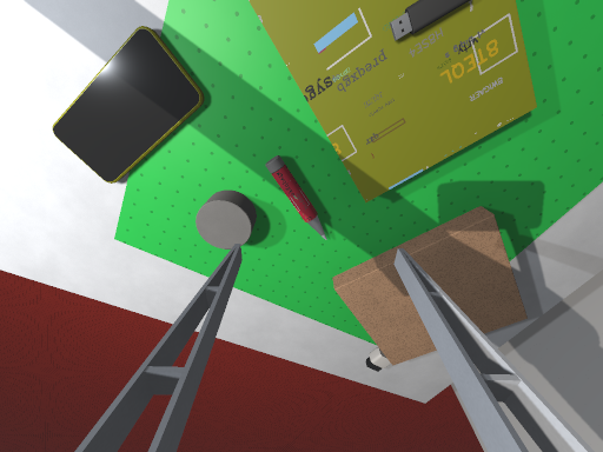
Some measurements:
**Are my finger tips less than 50 centimetres off from the phone near [128, 106]? Return a boolean.**
true

**Which horizontal and vertical shift centers the end effector on the box near [455, 266], in cm? No need to be exact. Use signs: + is left and down.**
[-17, 11]

**Before grasping the book near [402, 80], should you move the gripper right? Return a boolean.**
true

**Vertical misalignment, gripper frame, to the book near [402, 80]: how much and which way, in cm? No need to be exact. Use signs: + is down.**
-8

